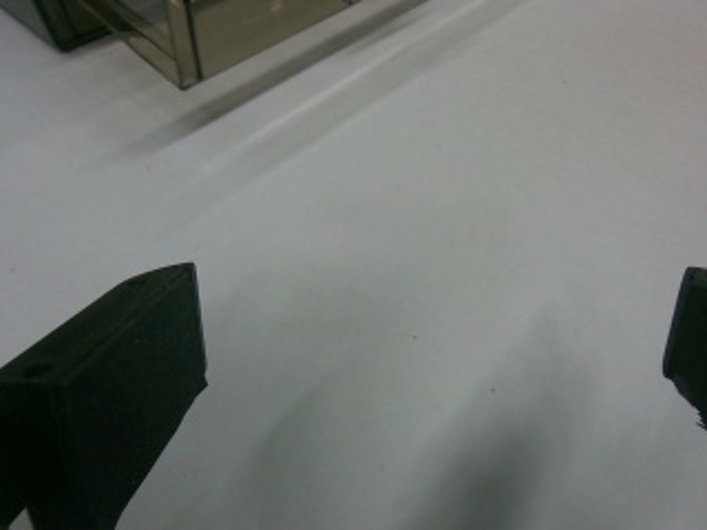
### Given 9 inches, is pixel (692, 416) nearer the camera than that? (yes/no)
yes

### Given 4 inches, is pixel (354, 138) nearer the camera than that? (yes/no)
no

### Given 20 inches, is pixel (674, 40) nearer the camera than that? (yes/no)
yes

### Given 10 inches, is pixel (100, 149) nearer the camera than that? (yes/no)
yes

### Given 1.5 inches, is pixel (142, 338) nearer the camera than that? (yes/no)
no

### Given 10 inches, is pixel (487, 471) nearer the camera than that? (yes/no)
yes

